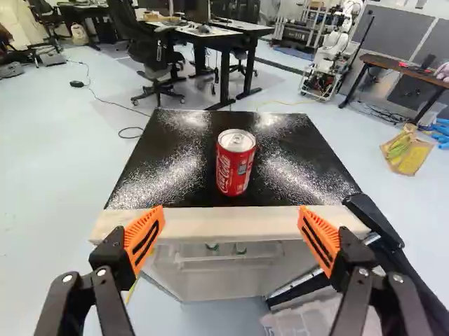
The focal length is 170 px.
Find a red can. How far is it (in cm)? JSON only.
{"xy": [236, 143], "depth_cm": 23.9}
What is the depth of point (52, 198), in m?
1.131
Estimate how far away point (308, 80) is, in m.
2.563
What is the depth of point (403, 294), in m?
0.090
